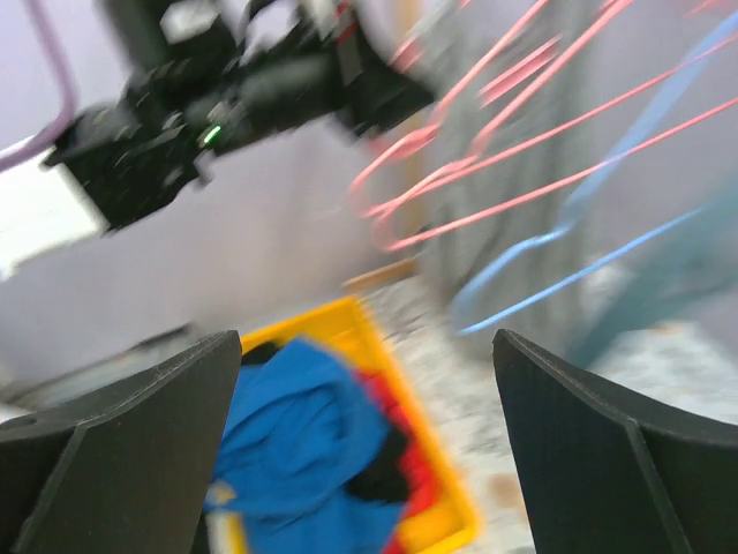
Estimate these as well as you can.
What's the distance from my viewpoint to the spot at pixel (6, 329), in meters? From the viewpoint of this photo, the spot at pixel (6, 329) is 0.658 m away.
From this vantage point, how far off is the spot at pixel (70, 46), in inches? In camera coordinates, the spot at pixel (70, 46) has a depth of 19.2 in.
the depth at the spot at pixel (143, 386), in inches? Looking through the camera, the spot at pixel (143, 386) is about 3.7 in away.
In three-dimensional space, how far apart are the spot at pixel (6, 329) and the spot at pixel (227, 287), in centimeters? The straight-line distance between the spot at pixel (6, 329) and the spot at pixel (227, 287) is 31.9 cm.
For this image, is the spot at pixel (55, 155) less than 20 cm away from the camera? no
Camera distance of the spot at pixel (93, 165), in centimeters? From where the picture was taken, the spot at pixel (93, 165) is about 27.0 cm away.
